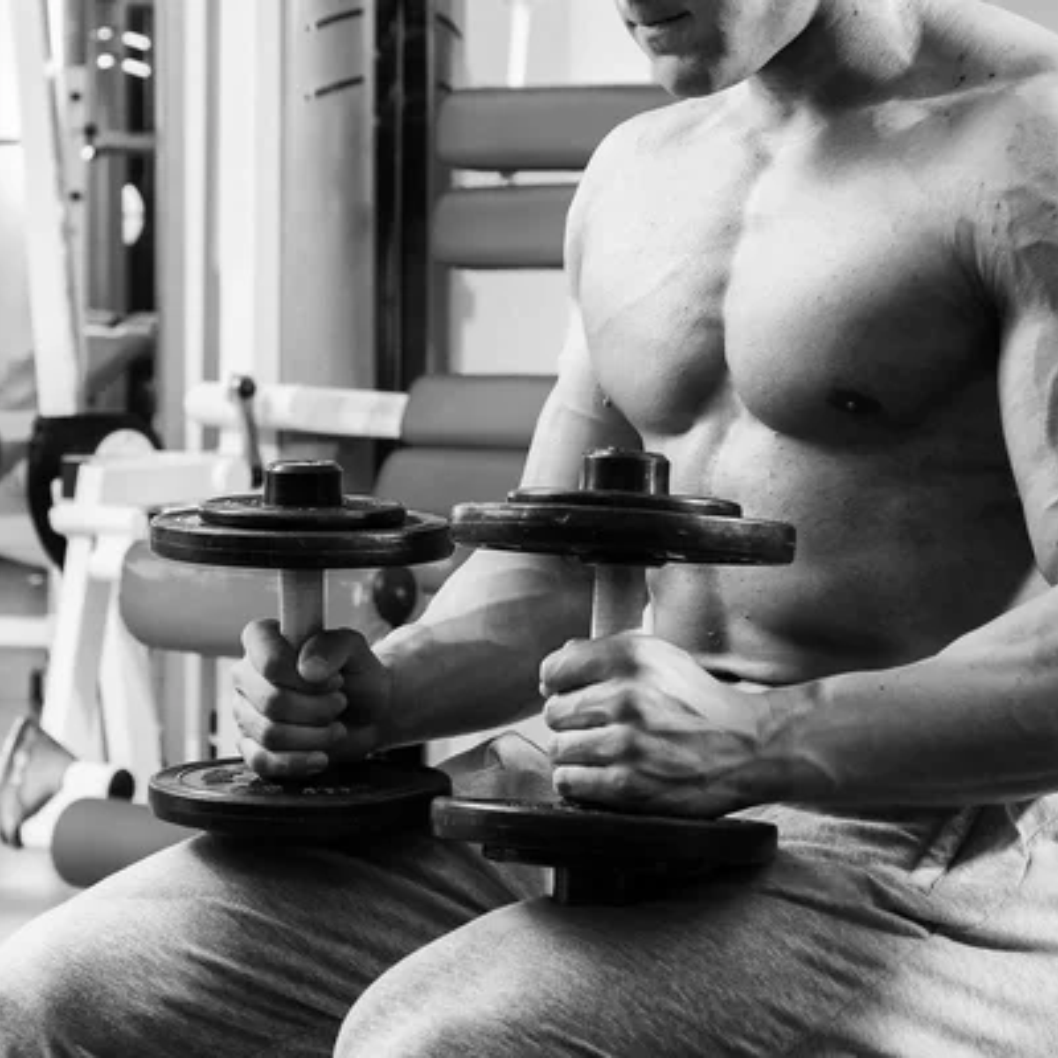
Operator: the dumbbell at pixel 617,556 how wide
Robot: 0.21 meters wide.
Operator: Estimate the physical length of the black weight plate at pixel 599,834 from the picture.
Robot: I make the black weight plate at pixel 599,834 about 0.22 meters.
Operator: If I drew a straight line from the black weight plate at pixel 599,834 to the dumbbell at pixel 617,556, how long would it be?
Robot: Estimated: 0.19 meters.
